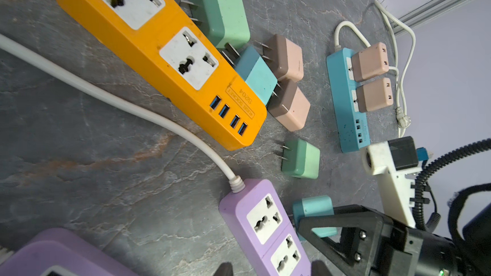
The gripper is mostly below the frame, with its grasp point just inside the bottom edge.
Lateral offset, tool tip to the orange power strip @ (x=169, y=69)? That's 2.7 in to the left.
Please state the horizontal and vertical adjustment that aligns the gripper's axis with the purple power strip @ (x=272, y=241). Shift 0.2 in to the right and 2.4 in down.
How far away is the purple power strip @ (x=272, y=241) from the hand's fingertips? Looks like 3.9 in.
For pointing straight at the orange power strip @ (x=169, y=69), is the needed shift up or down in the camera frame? Up, in the camera frame.
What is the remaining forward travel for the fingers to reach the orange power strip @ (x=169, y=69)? Roughly 3.6 in.
